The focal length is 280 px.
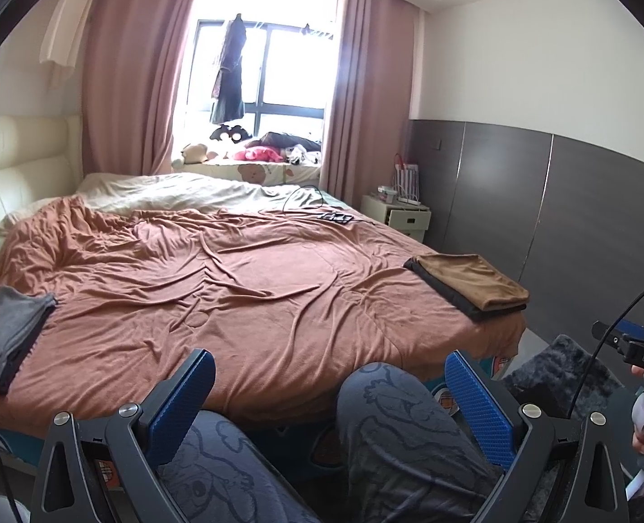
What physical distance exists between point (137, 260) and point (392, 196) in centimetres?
167.7

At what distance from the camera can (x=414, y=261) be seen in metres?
0.851

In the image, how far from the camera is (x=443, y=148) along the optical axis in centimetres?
184.9

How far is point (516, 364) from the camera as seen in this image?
1020 mm

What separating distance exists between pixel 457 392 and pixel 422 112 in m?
2.430

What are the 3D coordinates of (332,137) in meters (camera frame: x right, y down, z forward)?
(0.072, -0.918, 1.917)

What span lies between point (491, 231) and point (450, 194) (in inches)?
17.56

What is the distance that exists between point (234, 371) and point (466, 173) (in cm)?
189.9

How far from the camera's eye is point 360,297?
67.9cm

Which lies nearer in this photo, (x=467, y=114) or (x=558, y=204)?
(x=558, y=204)

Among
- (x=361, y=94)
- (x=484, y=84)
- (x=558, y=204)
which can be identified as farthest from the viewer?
(x=361, y=94)

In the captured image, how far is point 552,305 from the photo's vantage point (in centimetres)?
115.5

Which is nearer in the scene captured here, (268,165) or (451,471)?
(451,471)

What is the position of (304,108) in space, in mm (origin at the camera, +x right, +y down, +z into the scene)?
(-158, -1352, 2204)

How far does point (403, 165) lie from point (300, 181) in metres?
0.824

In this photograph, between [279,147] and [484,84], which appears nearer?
[484,84]

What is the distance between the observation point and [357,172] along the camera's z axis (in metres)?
2.088

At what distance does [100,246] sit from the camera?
749 millimetres

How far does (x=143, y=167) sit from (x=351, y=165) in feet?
4.951

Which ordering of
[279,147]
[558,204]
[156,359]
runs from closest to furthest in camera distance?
[156,359] < [558,204] < [279,147]

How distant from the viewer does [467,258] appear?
0.871 metres

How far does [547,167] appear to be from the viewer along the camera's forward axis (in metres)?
1.118

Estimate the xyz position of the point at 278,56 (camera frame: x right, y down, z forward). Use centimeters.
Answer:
(-37.5, -175.3, 189.1)
